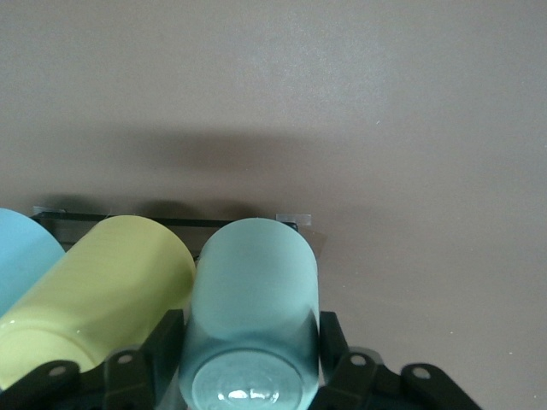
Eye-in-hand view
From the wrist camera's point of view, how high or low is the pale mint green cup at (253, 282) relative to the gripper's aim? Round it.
Up 3 centimeters.
